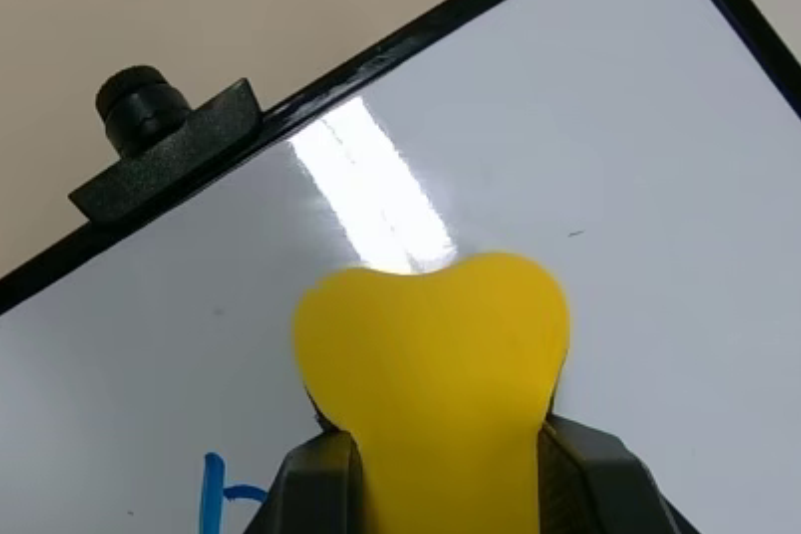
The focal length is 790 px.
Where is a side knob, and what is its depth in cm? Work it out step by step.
Location: (152, 100)
Opposite edges: (106, 128), (171, 85)
Apparent span = √((171 − 106)² + (128 − 85)²) = 78 px
True span ≈ 1.1 cm
Depth = focal length × true span ÷ apparent span = 790 × 1.1 ÷ 78 = 11.1 cm
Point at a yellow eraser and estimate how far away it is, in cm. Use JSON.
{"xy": [437, 501], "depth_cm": 9.6}
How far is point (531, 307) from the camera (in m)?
0.100
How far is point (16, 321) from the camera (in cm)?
11.9
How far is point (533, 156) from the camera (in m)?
0.116
